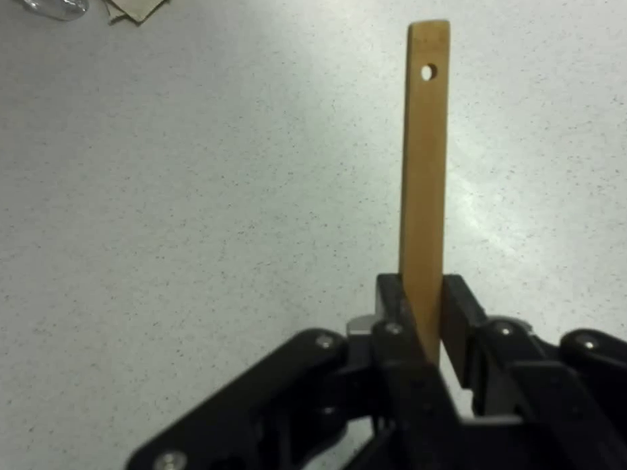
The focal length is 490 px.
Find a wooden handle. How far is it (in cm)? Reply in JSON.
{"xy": [424, 137], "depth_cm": 15.8}
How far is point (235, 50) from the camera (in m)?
0.446
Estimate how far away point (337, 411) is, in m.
0.121
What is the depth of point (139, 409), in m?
0.313
